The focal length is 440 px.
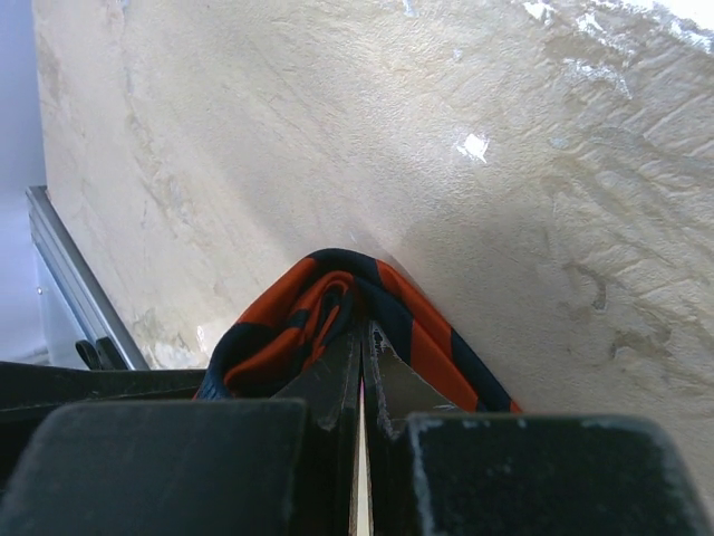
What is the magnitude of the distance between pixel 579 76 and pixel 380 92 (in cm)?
5.8

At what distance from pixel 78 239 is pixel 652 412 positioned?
0.454 meters

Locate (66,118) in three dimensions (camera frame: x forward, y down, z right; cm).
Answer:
(34.0, -12.2, -23.5)

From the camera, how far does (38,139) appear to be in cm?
41.8

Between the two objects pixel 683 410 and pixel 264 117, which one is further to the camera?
pixel 264 117

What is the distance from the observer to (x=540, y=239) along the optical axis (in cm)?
11.3

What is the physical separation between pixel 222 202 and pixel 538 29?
0.159 meters

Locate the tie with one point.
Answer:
(415,324)

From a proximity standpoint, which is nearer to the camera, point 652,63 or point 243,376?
point 652,63

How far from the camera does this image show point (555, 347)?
118 mm

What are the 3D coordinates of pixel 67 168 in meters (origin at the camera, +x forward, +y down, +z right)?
(0.371, -0.091, -0.255)

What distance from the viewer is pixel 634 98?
9.2 centimetres

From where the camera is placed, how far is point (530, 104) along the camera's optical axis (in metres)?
0.106

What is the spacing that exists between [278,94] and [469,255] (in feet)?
0.318

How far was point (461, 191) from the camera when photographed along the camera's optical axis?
0.125 metres

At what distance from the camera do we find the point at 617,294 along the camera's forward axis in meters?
0.104

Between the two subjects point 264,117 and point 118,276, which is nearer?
point 264,117

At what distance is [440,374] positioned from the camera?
133 mm
